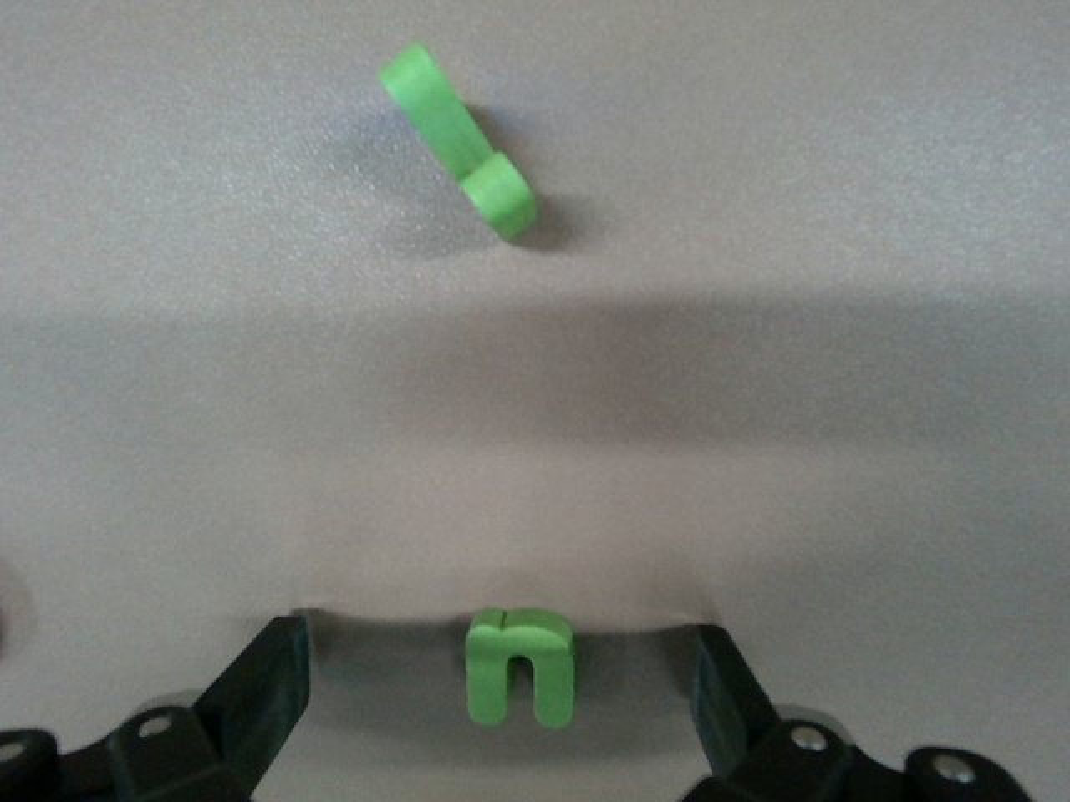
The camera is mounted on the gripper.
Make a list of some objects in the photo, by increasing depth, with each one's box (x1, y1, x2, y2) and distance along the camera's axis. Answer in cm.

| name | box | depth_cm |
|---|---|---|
| green plastic piece | [380, 43, 537, 239] | 9.9 |
| green plastic piece | [466, 608, 575, 728] | 13.6 |

